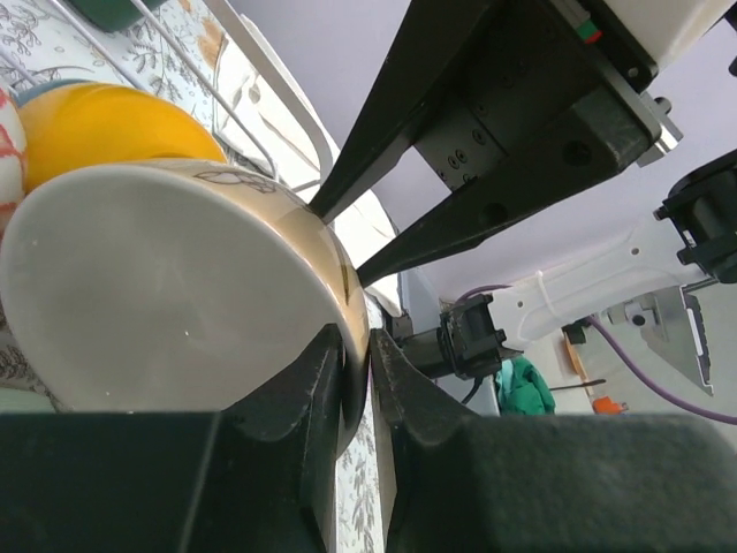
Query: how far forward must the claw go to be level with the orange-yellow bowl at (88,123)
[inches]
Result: About 3.1 inches, forward only.
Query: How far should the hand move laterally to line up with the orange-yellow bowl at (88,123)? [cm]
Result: About 10.8 centimetres to the left, I think.
